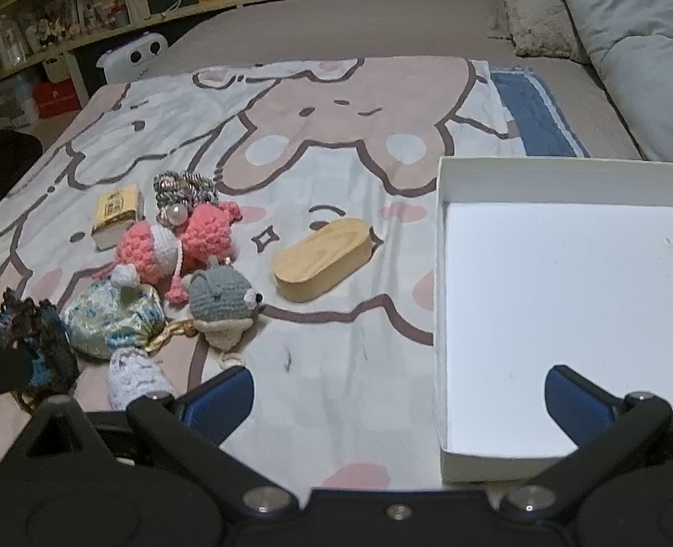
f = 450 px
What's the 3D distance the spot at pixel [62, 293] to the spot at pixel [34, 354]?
The distance is about 11.9 cm.
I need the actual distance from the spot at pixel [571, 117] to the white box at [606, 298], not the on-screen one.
I get 35.3 cm.
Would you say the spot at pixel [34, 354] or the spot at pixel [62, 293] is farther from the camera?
My answer is the spot at pixel [62, 293].
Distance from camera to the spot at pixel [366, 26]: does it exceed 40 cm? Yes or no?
Yes
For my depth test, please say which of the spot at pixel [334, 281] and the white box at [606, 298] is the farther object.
My answer is the spot at pixel [334, 281].
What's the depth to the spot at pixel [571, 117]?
Estimated at 53.7 cm.
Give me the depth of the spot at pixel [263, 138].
It's roughly 54.5 cm from the lens.
